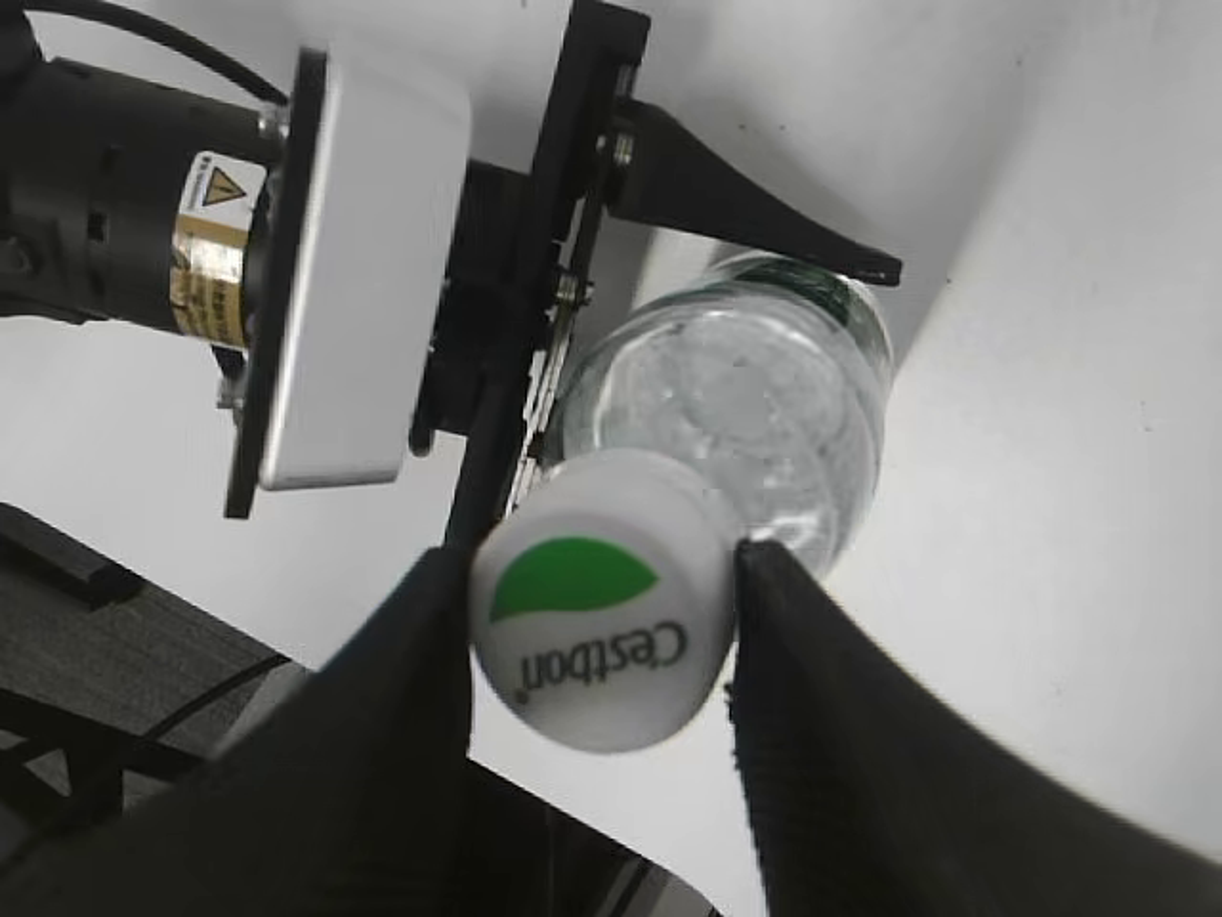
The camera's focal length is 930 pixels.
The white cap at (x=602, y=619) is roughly three centimetres across.
